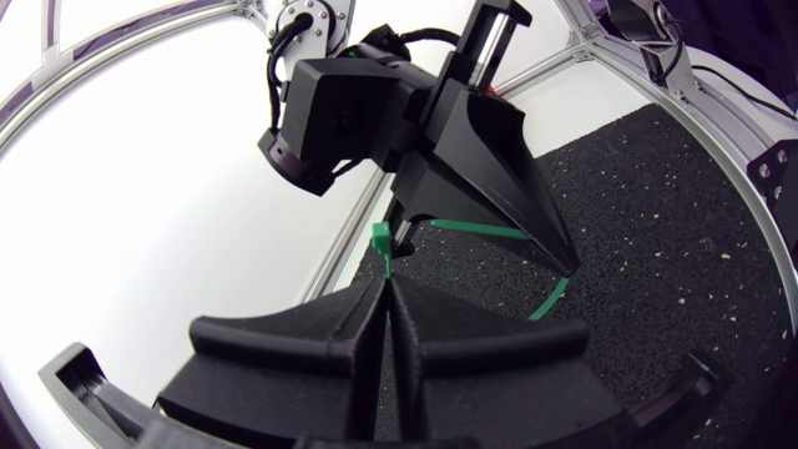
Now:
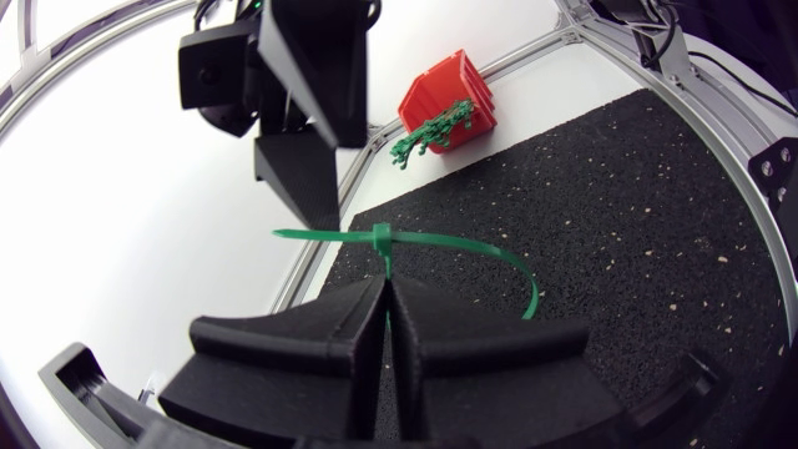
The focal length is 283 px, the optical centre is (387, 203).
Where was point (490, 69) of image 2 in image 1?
[505, 87]
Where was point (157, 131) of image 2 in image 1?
[181, 140]
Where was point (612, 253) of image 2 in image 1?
[625, 256]
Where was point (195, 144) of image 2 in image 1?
[218, 154]
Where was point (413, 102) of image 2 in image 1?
hidden
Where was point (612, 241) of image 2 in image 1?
[625, 245]
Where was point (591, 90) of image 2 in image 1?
[602, 106]
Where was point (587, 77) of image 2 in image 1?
[598, 94]
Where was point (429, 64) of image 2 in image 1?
hidden
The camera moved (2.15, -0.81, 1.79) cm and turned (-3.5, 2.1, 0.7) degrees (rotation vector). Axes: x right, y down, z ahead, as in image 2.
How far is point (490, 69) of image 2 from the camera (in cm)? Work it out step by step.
In image 1: (505, 87)
Lens distortion: too large to triangulate
Depth by eye ≈ 62.5 cm
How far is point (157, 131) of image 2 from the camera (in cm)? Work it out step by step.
In image 1: (181, 140)
Lens distortion: too large to triangulate
Depth by eye ≈ 42.4 cm
